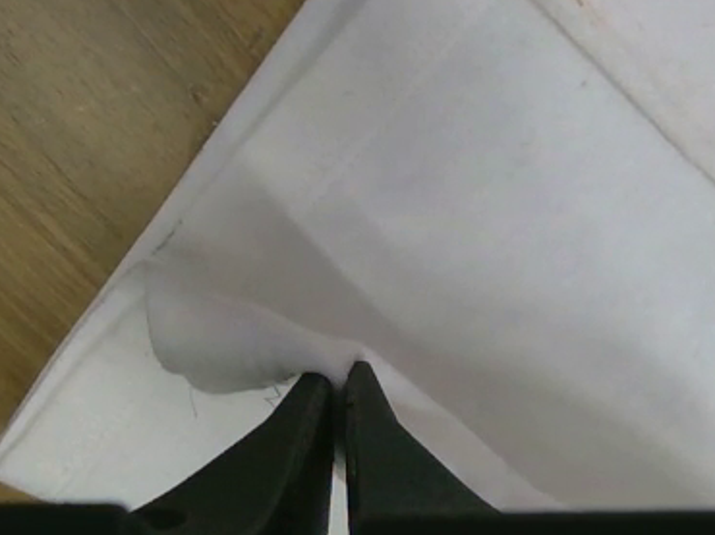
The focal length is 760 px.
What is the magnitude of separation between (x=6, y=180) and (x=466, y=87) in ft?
0.339

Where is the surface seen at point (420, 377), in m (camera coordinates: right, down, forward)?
(0.016, 0.028, 0.192)

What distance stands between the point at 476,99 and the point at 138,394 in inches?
4.31

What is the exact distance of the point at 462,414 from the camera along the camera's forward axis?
19.7cm

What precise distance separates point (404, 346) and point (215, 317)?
4.7cm

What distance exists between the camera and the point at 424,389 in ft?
0.636

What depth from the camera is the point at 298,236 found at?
6.91 inches

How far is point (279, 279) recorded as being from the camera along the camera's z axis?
18.0 cm

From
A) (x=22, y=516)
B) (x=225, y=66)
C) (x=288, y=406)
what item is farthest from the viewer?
(x=225, y=66)

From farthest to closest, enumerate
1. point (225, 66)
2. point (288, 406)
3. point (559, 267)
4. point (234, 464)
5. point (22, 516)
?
point (559, 267) > point (225, 66) > point (288, 406) > point (234, 464) > point (22, 516)

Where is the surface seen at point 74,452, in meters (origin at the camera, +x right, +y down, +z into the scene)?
(-0.074, 0.048, 0.197)

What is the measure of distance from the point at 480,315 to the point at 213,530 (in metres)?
0.123

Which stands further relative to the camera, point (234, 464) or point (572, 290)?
point (572, 290)

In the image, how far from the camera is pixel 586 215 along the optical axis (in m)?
0.176

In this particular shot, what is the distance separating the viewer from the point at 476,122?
0.167m

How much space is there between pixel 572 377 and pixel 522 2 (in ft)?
0.306

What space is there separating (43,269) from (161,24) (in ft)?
0.209

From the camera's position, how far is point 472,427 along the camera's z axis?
0.199m

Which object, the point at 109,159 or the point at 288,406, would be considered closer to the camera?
the point at 288,406

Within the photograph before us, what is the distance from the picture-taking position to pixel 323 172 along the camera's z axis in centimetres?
17.0

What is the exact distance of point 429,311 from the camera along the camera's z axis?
18.4 centimetres

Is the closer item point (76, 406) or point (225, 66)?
point (225, 66)

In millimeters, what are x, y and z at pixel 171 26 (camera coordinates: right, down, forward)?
(-38, -50, 157)
